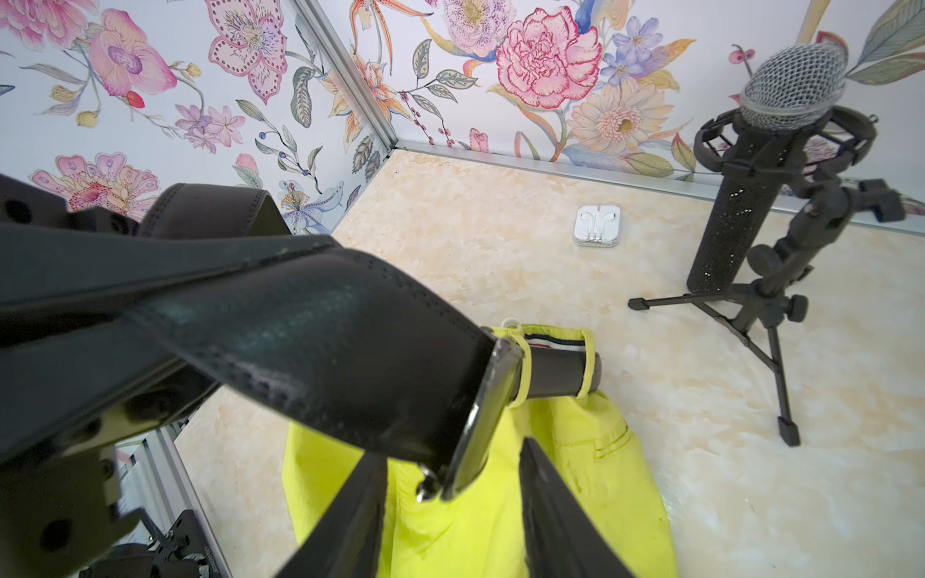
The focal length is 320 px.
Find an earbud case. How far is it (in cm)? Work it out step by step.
Location: (597, 226)
Edge pixels: (596, 246), (598, 205)
Apparent size = √((598 - 596)² + (246 - 205)²) = 41 px
Real size ≈ 5.9 cm
Distance = focal length × real size / apparent size = 320 × 5.9 / 41 = 46.0 cm
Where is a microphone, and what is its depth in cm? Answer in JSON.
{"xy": [750, 200], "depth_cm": 26.8}
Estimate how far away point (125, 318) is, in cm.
6.7
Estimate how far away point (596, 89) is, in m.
0.43
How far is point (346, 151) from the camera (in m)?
0.77
